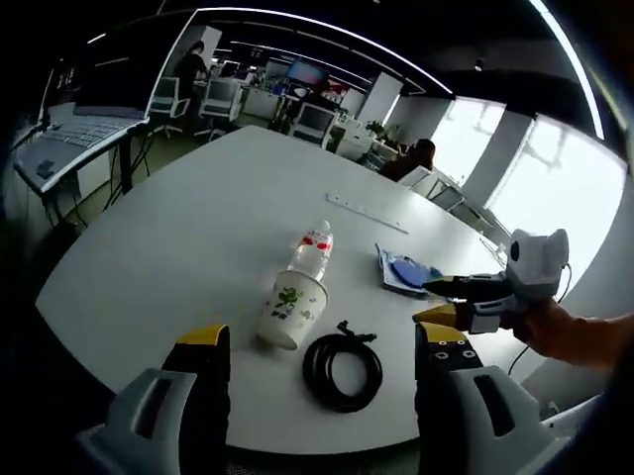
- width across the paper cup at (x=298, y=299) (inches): 2.4
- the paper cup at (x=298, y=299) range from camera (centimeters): 22.7
